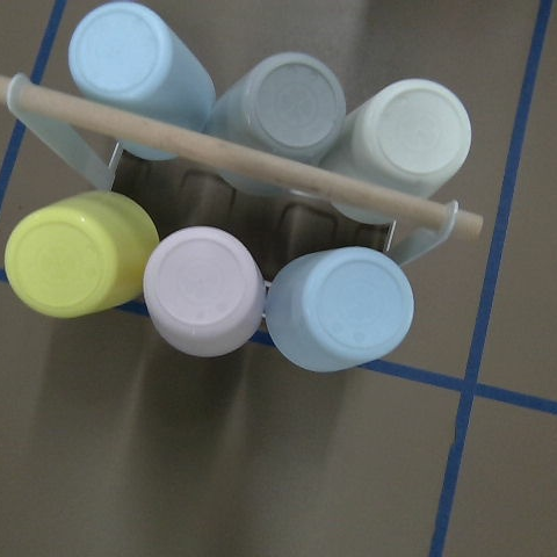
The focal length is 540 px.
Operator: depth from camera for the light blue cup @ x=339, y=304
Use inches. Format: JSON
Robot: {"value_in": 10.4}
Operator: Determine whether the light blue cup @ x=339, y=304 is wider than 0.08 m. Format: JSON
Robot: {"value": false}
